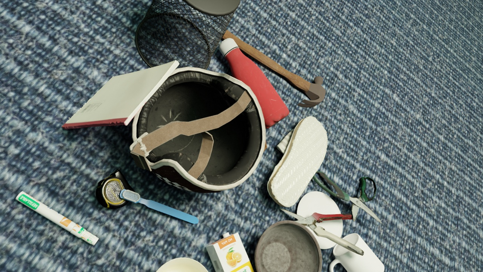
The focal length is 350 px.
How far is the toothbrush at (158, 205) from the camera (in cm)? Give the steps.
Edge pixels: (120, 192), (198, 220)
Physical span parallel to the image plane ≈ 15.7 cm
Span in pixels = sqrt((198 - 120)^2 + (220 - 192)^2) = 83 px
Depth = focal length * physical span / span in pixels = 350 * 15.7 / 83 = 66.2 cm
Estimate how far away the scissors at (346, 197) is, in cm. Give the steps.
Edge pixels: (312, 179), (376, 187)
Physical span parallel to the image plane ≈ 16.4 cm
Span in pixels = sqrt((376 - 312)^2 + (187 - 179)^2) = 64 px
Depth = focal length * physical span / span in pixels = 350 * 16.4 / 64 = 89.7 cm
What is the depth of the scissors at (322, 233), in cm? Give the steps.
Edge pixels: (280, 209), (363, 254)
Physical span parallel to the image plane ≈ 20.9 cm
Span in pixels = sqrt((363 - 280)^2 + (254 - 209)^2) = 94 px
Depth = focal length * physical span / span in pixels = 350 * 20.9 / 94 = 77.8 cm
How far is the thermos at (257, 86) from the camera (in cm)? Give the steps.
Edge pixels: (225, 38), (279, 120)
Physical span parallel to the image plane ≈ 24.0 cm
Span in pixels = sqrt((279 - 225)^2 + (120 - 38)^2) = 98 px
Depth = focal length * physical span / span in pixels = 350 * 24.0 / 98 = 85.7 cm
